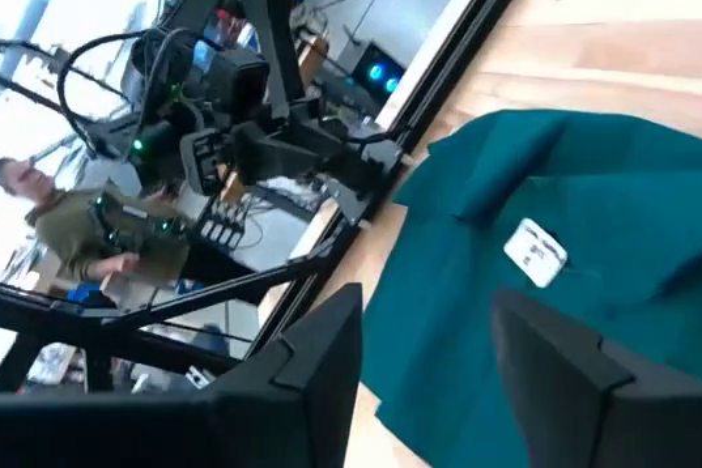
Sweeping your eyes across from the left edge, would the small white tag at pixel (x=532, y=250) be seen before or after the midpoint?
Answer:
After
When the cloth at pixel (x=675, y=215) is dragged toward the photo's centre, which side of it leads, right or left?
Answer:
Left
